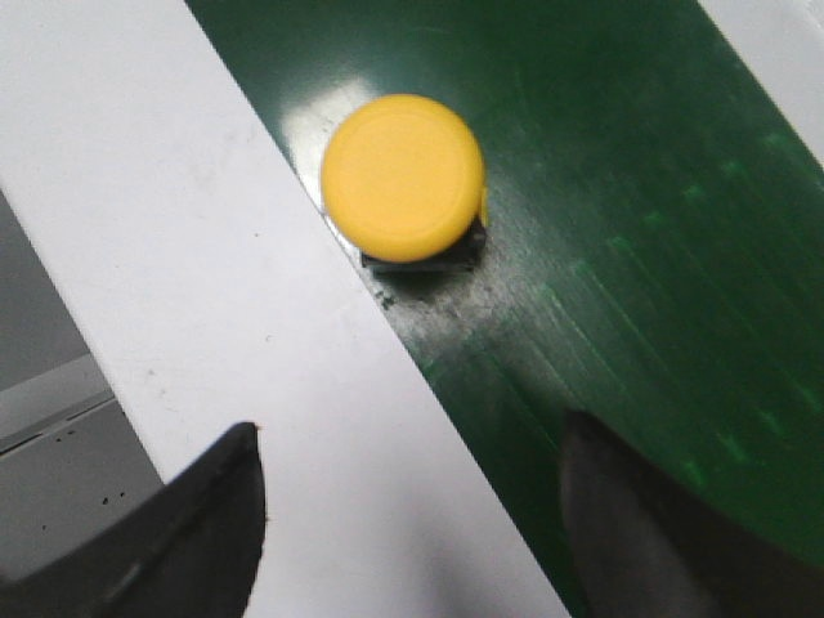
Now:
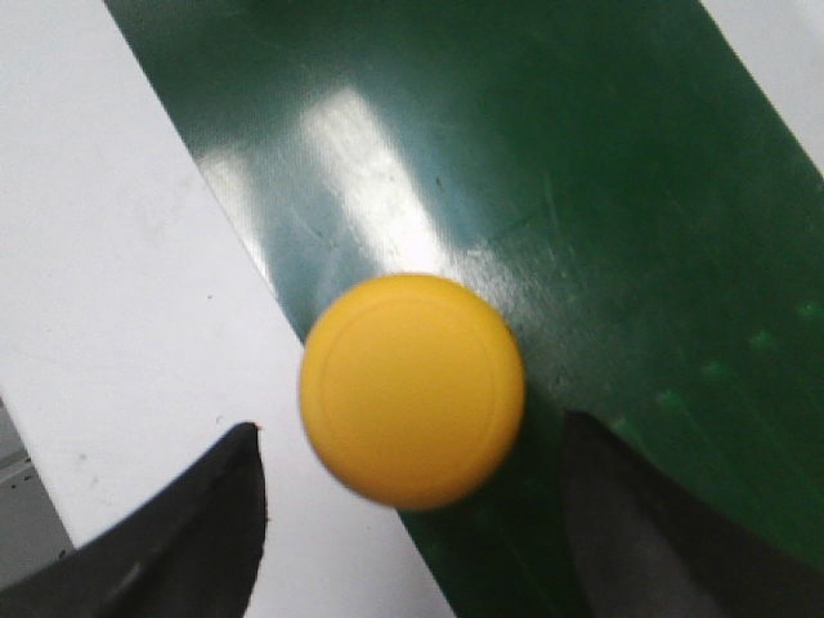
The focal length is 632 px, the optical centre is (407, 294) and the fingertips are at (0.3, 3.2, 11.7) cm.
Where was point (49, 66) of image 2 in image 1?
[111, 36]
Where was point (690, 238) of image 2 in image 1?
[633, 112]
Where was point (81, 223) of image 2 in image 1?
[143, 174]
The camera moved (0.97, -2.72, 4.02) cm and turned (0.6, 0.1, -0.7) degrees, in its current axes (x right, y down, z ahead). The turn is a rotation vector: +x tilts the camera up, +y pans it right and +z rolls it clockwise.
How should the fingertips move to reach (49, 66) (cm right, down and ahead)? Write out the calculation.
In image 1: (111, 36)
Lens distortion: small
With the camera's turn undone = (111, 36) rotated by (-0.6, -0.1, 0.7) degrees = (114, 40)
Parallax in x = 114 - 49 = 65 px
Pixels from centre = 114 - 407 = -293 px
Depth = (focal length * move right - pixels from centre * move ahead) / parallax = (632 * 0.97 - (-293) * 4.02) / 65 = (613.04 - (-1177.86)) / 65 = 1790.9 / 65 = 27.6 cm
Right of the camera ~ -15.5 cm
Down from the camera ~ -9.8 cm
From the fingertips = (right, down, depth) - fingertips = (-15.5, -9.8, 27.6) - (0.3, 3.2, 11.7) = (-15.8, -13.0, 15.9) cm
Between the fingers? no
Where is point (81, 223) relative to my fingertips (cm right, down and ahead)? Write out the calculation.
In image 1: (143, 174)
Lens distortion: small
With the camera's turn undone = (143, 174) rotated by (-0.6, -0.1, 0.7) degrees = (144, 178)
Parallax in x = 144 - 81 = 63 px
Pixels from centre = 144 - 407 = -263 px
Depth = (focal length * move right - pixels from centre * move ahead) / parallax = (632 * 0.97 - (-263) * 4.02) / 63 = (613.04 - (-1057.26)) / 63 = 1670.3 / 63 = 26.5 cm
Right of the camera ~ -13.5 cm
Down from the camera ~ -2.9 cm
From the fingertips = (right, down, depth) - fingertips = (-13.5, -2.9, 26.5) - (0.3, 3.2, 11.7) = (-13.8, -6.1, 14.8) cm
Between the fingers? no
